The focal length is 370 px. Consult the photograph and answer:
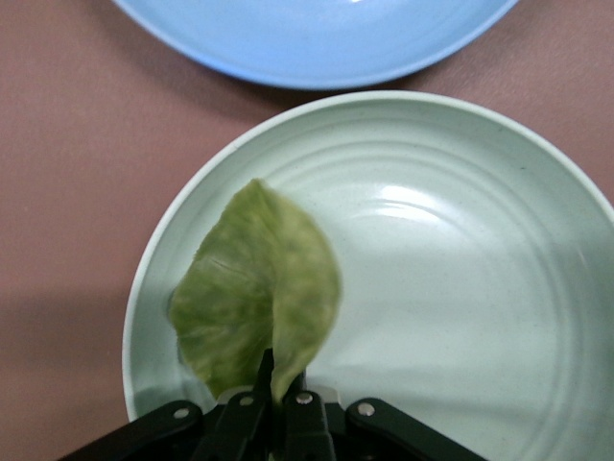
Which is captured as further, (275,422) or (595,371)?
(595,371)

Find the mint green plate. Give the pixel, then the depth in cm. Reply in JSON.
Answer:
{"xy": [480, 240], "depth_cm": 15.1}

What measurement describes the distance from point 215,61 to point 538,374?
17.7 cm

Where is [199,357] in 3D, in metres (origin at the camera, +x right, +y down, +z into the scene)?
(-0.044, 0.050, 0.147)

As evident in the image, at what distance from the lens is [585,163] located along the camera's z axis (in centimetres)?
15.7

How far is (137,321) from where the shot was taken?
0.457 ft

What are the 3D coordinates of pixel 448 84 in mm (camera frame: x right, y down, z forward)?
(58, -61, 154)

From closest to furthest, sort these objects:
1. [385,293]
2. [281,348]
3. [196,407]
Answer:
[196,407] < [281,348] < [385,293]

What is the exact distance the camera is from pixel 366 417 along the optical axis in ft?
0.345

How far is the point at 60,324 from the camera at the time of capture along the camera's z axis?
16.0 centimetres

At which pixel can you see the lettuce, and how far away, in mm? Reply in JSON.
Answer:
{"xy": [258, 287], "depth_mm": 145}

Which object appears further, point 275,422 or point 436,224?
point 436,224

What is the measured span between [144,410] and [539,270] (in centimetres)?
16.4

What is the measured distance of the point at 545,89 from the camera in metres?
0.154

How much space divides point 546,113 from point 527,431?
134mm

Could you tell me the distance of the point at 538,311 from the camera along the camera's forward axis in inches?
6.00

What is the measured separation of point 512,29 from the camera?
152mm

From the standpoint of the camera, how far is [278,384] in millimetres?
127

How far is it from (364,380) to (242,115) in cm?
12.1
